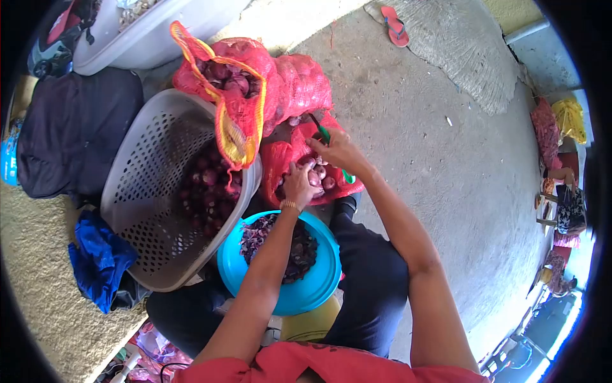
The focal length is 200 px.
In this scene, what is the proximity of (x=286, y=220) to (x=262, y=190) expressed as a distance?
1.004 ft

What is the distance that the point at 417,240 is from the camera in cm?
25.9

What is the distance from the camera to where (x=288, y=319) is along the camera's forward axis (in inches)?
24.78

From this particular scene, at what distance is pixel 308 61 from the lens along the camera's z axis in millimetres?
510

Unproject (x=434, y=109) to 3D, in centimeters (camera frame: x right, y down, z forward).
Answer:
(63.3, -38.5, 69.7)

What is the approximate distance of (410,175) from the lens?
28.46 inches

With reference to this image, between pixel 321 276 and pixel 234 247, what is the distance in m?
0.318

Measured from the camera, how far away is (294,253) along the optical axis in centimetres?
70.3

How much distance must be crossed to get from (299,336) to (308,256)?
313 millimetres

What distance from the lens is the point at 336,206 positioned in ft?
2.300

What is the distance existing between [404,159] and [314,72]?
0.489 m

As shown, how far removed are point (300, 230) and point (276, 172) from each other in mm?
232

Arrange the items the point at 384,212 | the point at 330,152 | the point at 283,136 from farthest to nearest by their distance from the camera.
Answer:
1. the point at 283,136
2. the point at 330,152
3. the point at 384,212

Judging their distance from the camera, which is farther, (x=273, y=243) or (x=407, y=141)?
(x=407, y=141)

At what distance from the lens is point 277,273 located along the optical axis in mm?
354

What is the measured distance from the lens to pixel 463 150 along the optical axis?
71.9 cm

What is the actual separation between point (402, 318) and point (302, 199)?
342 millimetres

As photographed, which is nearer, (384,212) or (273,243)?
(384,212)

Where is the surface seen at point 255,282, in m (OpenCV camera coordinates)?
(-0.075, 0.156, 0.308)

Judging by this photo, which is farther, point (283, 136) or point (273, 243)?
point (283, 136)

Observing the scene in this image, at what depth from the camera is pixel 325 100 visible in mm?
632

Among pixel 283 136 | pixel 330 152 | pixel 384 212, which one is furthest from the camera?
pixel 283 136

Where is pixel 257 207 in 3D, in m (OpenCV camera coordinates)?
(-0.157, 0.058, 0.735)
